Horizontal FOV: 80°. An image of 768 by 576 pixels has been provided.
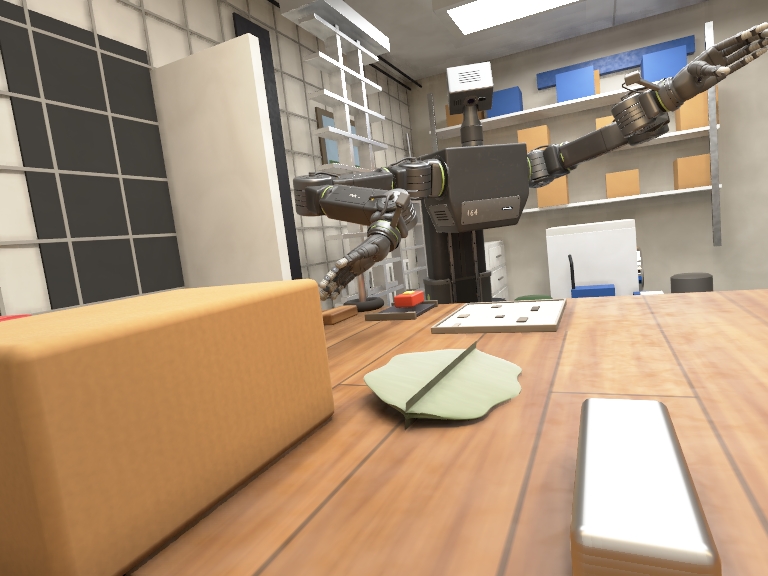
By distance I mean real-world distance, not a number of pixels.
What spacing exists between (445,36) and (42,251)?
4175 mm

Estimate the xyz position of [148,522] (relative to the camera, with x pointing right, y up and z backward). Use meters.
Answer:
(-0.157, -0.156, -0.306)

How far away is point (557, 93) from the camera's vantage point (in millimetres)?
4805

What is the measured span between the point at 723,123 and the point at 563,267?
88.43 inches

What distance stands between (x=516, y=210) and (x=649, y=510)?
3.953ft

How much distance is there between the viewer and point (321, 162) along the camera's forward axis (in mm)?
3997

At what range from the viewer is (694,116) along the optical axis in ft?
14.29

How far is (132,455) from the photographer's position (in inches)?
11.76

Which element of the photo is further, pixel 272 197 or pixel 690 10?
pixel 690 10

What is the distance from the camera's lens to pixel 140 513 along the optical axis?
0.30 metres

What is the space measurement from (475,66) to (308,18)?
1.39 meters

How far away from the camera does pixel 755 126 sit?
453.7 cm

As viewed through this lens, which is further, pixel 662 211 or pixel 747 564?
pixel 662 211

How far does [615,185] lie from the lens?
15.611 feet

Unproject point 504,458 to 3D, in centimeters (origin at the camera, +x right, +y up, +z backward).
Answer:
(10.1, -14.3, -38.6)

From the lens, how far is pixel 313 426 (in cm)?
48.2

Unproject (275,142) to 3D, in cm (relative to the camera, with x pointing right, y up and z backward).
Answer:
(-79.6, 106.8, -338.0)

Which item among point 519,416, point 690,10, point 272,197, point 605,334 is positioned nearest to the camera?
point 519,416

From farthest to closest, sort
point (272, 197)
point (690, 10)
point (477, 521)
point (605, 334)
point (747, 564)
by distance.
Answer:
point (690, 10) > point (272, 197) > point (605, 334) > point (477, 521) > point (747, 564)

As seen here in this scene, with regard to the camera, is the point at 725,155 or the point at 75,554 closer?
the point at 75,554

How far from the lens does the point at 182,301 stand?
15.83 inches

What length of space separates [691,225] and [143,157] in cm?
514.4

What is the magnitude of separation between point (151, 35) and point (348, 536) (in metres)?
2.97
